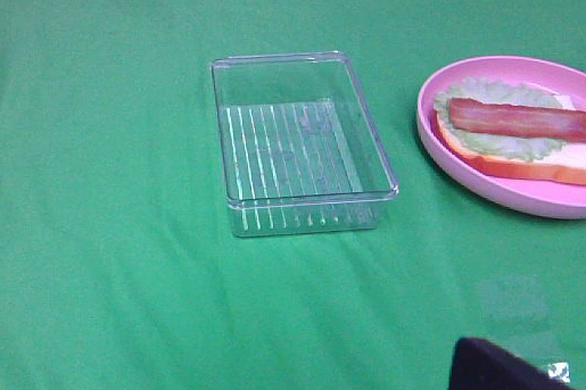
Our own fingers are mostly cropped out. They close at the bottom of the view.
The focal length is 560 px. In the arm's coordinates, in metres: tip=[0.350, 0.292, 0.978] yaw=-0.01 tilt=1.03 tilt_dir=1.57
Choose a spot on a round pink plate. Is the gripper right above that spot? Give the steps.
Round pink plate: pixel (544, 198)
Going straight down, the gripper lands: below the picture
Offset right in the picture: about 0.260 m
Offset up in the picture: about 0.250 m
Picture right, in the arm's axes = (cos(yaw), sin(yaw)) = (cos(-0.01), sin(-0.01)) = (1.000, -0.010)
Picture up, in the arm's axes = (-sin(yaw), cos(yaw)) = (0.010, 1.000)
Move = offset right * picture right + offset up * picture up = 0.260 * (1.000, -0.010) + 0.250 * (0.010, 1.000) = (0.263, 0.247) m
Goal = tip + move = (0.350, 0.292) + (0.263, 0.247) = (0.613, 0.539) m
Distance to move = sqrt(0.263^2 + 0.247^2) = 0.361 m
Lined up (within 0.02 m)? 0.361 >= 0.02, so no
